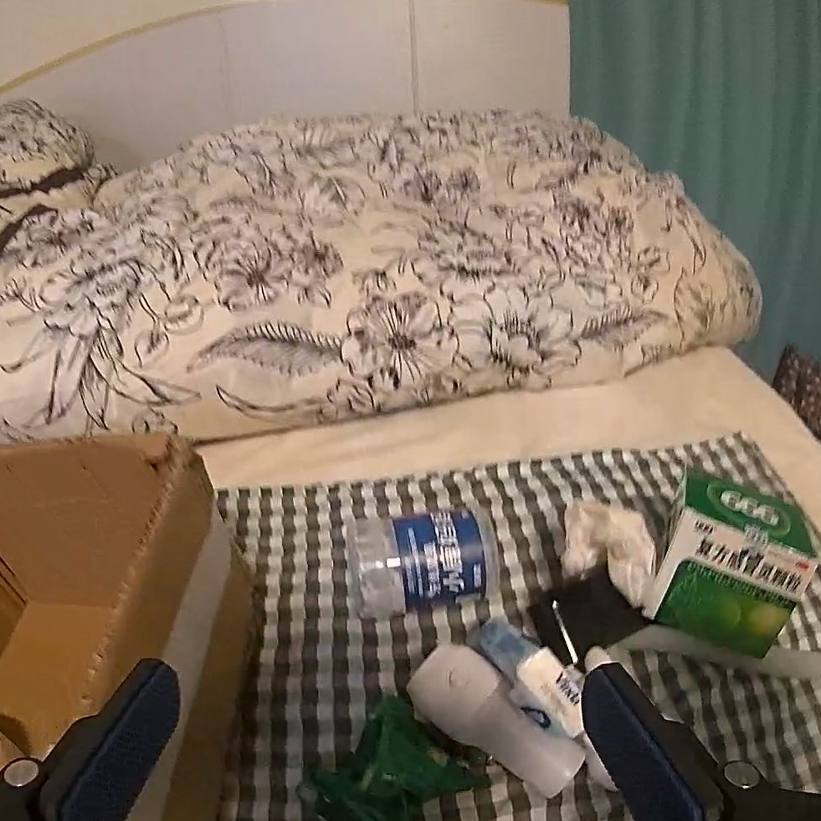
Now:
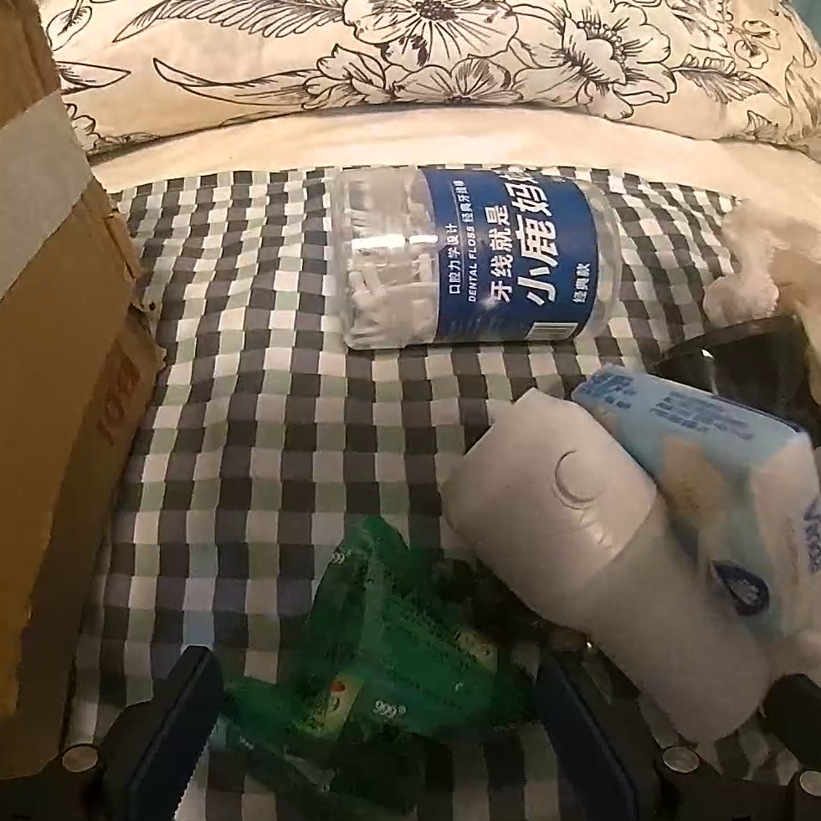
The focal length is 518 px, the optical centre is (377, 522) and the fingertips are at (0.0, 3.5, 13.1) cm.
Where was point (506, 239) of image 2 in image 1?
[434, 562]
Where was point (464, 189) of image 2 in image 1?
[413, 533]
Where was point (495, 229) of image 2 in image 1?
[428, 557]
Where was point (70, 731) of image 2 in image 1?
[222, 816]
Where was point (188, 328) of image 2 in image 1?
[272, 604]
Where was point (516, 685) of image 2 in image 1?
[457, 773]
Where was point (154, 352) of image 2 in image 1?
[257, 622]
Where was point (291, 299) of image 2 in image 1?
[329, 587]
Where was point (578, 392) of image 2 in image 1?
[477, 633]
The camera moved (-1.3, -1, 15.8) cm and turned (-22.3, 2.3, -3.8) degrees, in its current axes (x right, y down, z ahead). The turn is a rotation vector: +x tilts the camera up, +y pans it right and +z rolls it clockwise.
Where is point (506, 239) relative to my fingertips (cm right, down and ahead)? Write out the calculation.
In image 1: (434, 562)
Lens distortion: too large to triangulate
Estimated depth ≈ 12.9 cm
Right of the camera ≈ 3.7 cm
Down from the camera ≈ -8.1 cm
From the fingertips = (right, down, depth) - fingertips = (3.7, -8.1, 12.9) - (0.0, 3.5, 13.1) = (3.7, -11.6, -0.2) cm
Is that point where the fingertips would close? no
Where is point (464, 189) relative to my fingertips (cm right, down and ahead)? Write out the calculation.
In image 1: (413, 533)
Lens distortion: too large to triangulate
Estimated depth ≈ 12.8 cm
Right of the camera ≈ 2.6 cm
Down from the camera ≈ -9.8 cm
From the fingertips = (right, down, depth) - fingertips = (2.6, -9.8, 12.8) - (0.0, 3.5, 13.1) = (2.6, -13.3, -0.3) cm
Is that point where the fingertips would close? no
